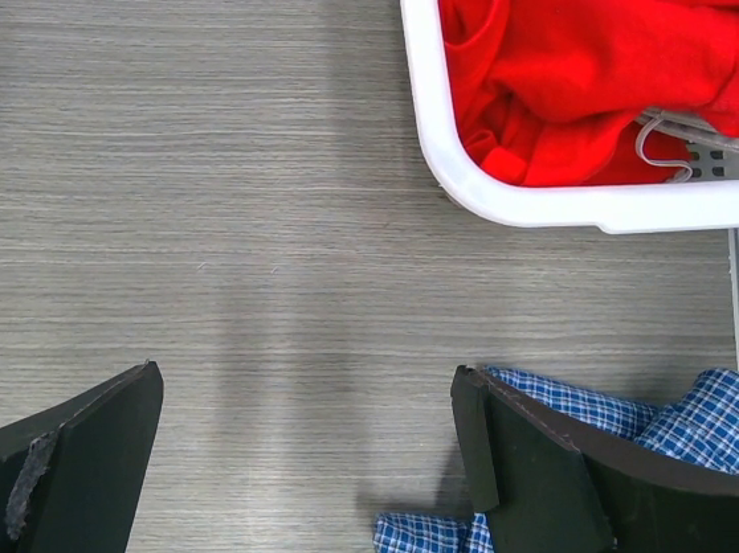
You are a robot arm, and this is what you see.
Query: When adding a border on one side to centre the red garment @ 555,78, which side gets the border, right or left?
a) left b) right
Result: b) right
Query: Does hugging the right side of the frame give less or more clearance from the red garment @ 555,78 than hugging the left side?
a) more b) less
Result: b) less
